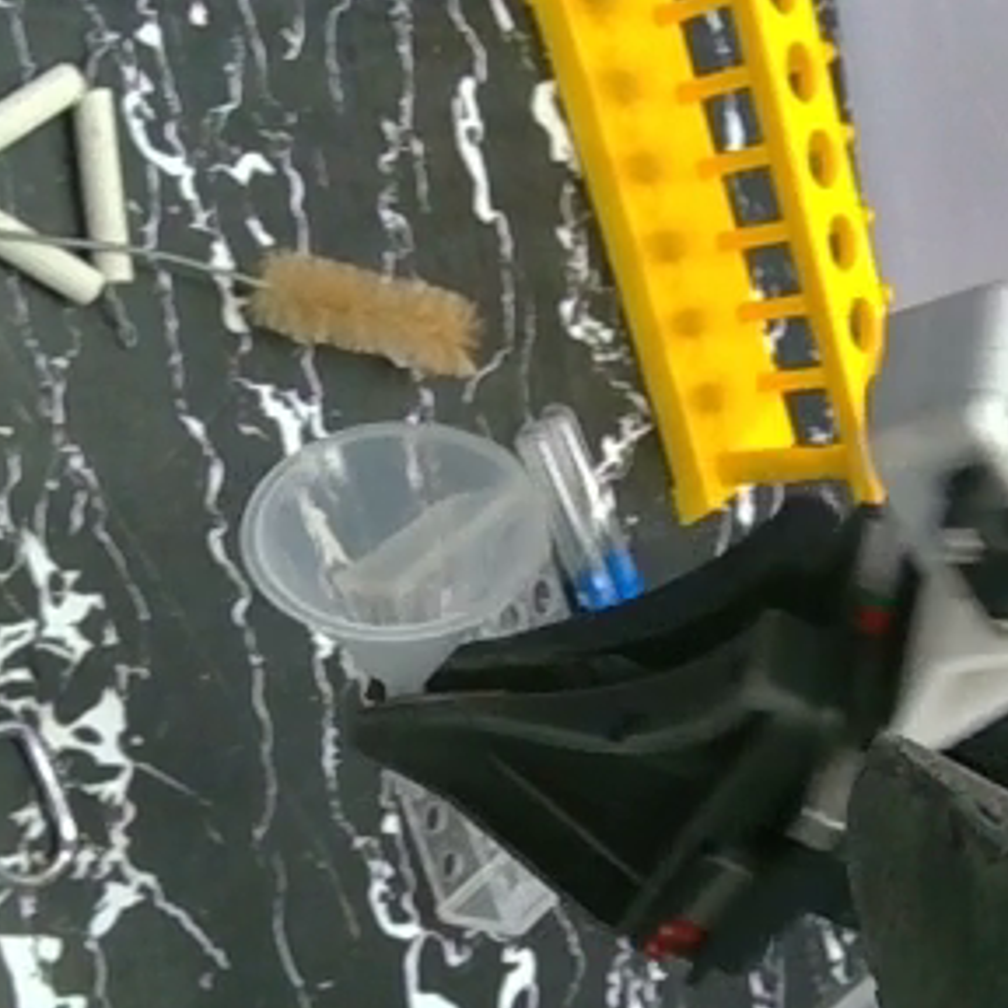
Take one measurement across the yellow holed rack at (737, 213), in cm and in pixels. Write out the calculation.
Actual size ≈ 9.7 cm
Endpoints: (609, 252), (854, 179)
Size in the image = √((854 − 609)² + (252 − 179)²) = 256 px
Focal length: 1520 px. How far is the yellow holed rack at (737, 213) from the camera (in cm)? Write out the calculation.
Depth = focal length × actual size / size in the image = 1520 × 9.7 / 256 = 57.6 cm
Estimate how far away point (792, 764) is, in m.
0.28
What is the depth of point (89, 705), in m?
0.43
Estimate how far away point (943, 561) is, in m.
0.25
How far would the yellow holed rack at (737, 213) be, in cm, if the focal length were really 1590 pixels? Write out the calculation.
Depth = focal length × actual size / size in the image = 1590 × 9.7 / 256 = 60.2 cm
